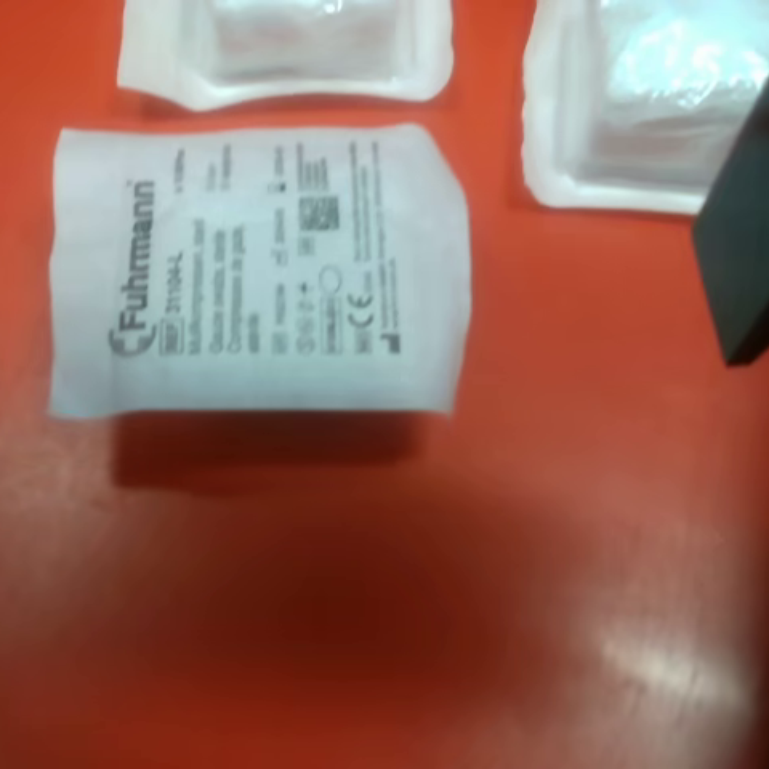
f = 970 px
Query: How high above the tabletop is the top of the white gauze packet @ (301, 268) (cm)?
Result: Approx. 3.1 centimetres
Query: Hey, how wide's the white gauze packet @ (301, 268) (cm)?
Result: Approx. 8.7 centimetres
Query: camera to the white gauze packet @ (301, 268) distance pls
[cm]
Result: Approx. 20.0 centimetres
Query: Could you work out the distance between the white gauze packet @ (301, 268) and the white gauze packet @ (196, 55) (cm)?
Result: Approx. 8.4 centimetres
